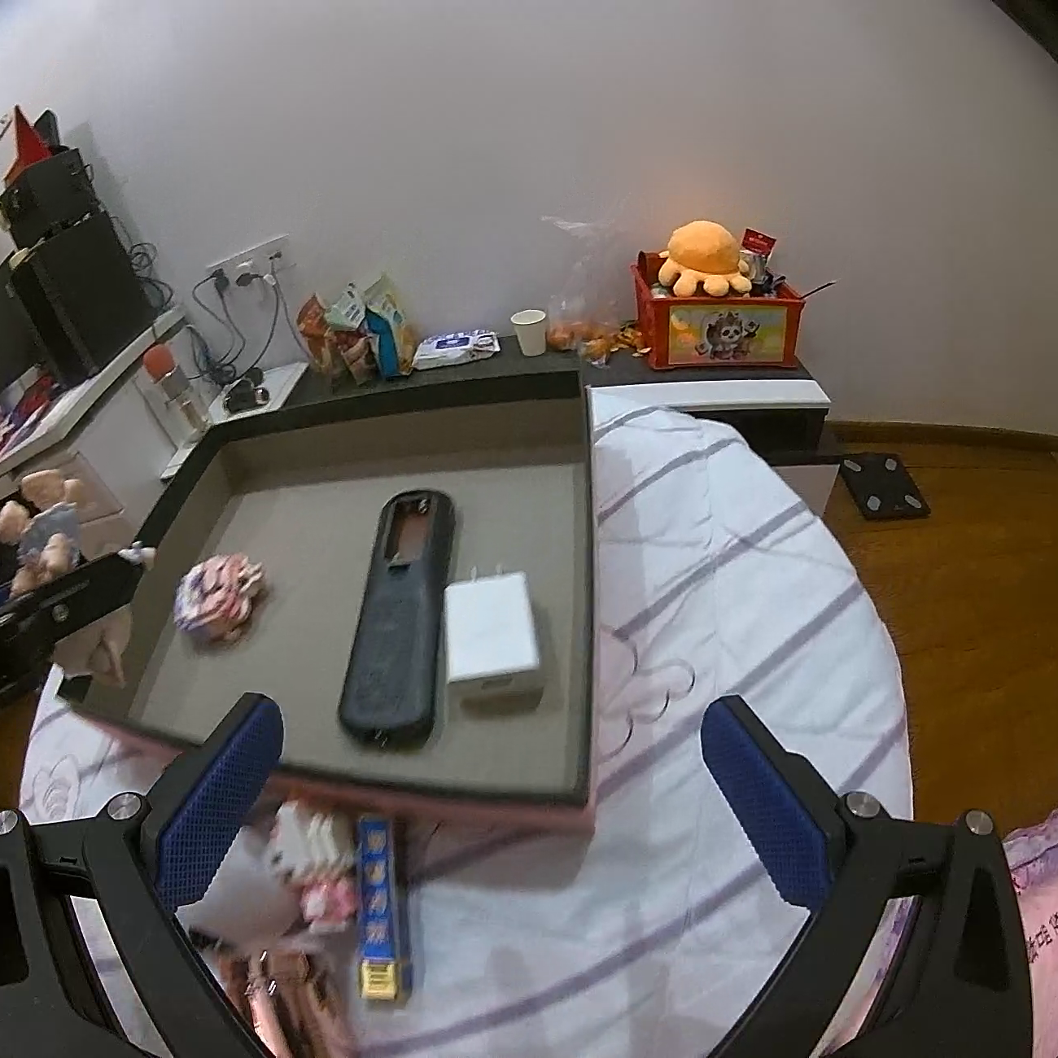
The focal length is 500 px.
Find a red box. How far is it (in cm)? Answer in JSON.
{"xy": [690, 332], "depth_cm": 84.6}
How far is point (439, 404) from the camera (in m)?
0.305
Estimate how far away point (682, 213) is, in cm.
83.0
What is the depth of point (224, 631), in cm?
26.3
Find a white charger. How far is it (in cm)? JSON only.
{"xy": [491, 640], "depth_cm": 21.0}
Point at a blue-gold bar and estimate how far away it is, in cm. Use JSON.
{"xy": [382, 902], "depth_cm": 15.3}
